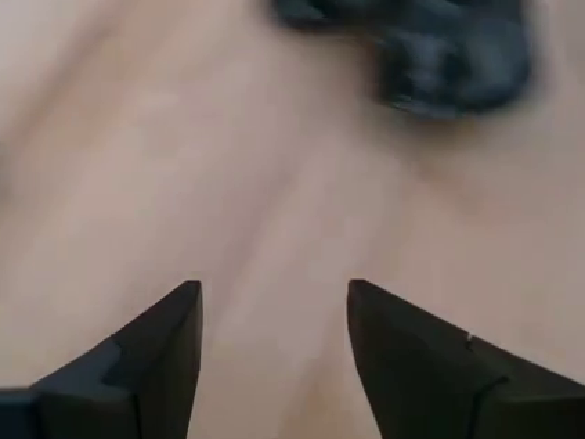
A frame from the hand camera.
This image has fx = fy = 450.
In this image, the depth of the surface at (509, 17) is roughly 24 cm.
The depth of the dark plates at (441, 47) is 23 cm.
Measured point to point, the surface at (410, 67) and the dark plates at (441, 47) are 2 cm apart.
The surface at (410, 67) appears at a camera distance of 23 cm.
Weighing the surface at (2, 272) against the surface at (119, 22) for camera distance, the nearer is the surface at (2, 272).
The distance from the camera to the surface at (422, 362) is 7 cm.
The segment joining the surface at (119, 22) and the surface at (38, 64) has a length of 5 cm.
Relative to the camera, the surface at (38, 64) sits at a depth of 22 cm.
